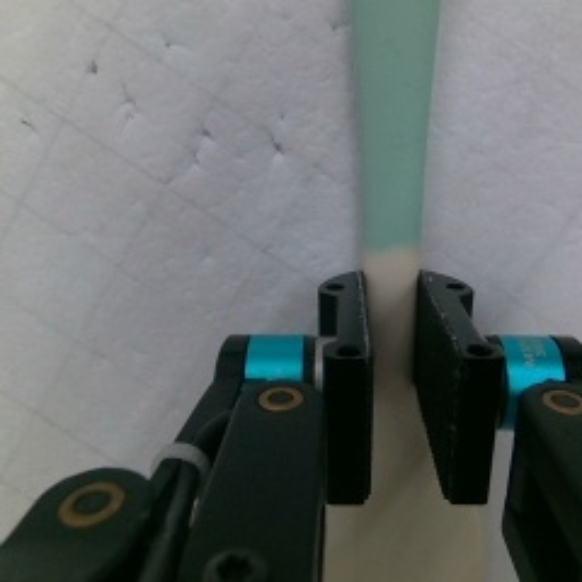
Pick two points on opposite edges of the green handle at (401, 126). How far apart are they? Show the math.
True size ~ 1.3 cm
Edges: (357, 126), (428, 126)
Apparent size = 428 - 357 = 71 px
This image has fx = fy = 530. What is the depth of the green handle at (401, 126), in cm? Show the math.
Depth = focal length * true size / apparent size = 530 * 1.3 / 71 = 9.7 cm
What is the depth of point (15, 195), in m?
0.107
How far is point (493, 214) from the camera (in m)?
0.104
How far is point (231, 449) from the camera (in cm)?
6.1
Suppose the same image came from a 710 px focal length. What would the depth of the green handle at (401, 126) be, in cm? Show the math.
Depth = focal length * true size / apparent size = 710 * 1.3 / 71 = 13.0 cm
